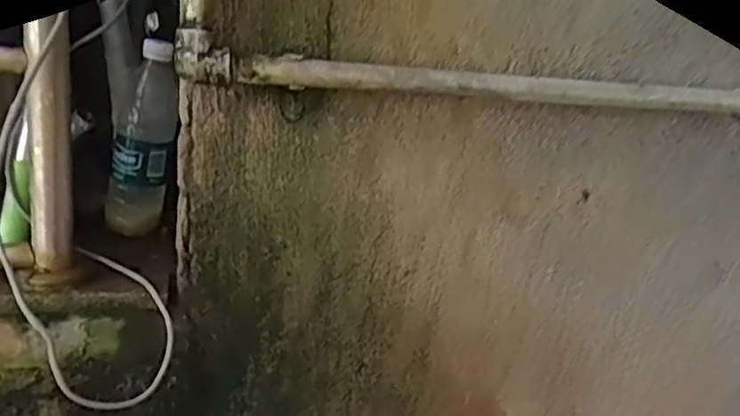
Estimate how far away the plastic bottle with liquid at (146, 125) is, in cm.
76.7
